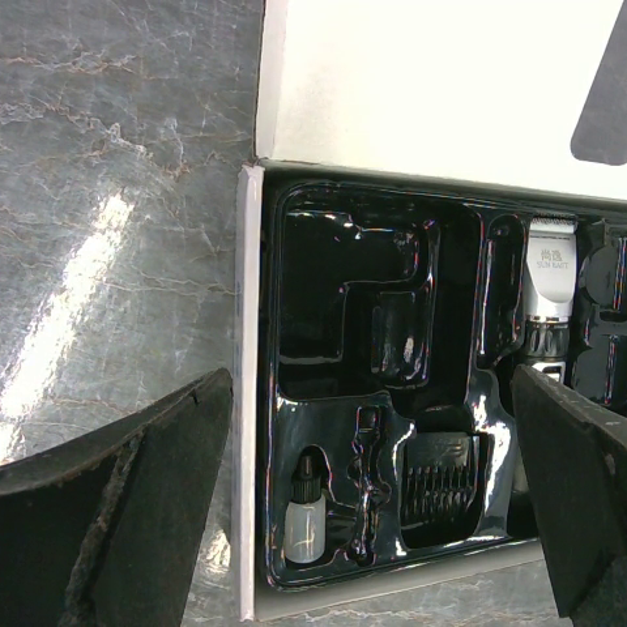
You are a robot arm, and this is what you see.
Which side of the image would the box at (481, 98) move toward on its way to the small bottle, the left or the right?
A) right B) left
-> B) left
The box at (481, 98) stays where it is. Does the small bottle need to move up or down in the image to get there?
A) up B) down
-> A) up
Hey, if I nudge the gripper 300 mm forward, are the fingertips going to end up past the box at (481, 98)?
A) No B) Yes
-> B) Yes
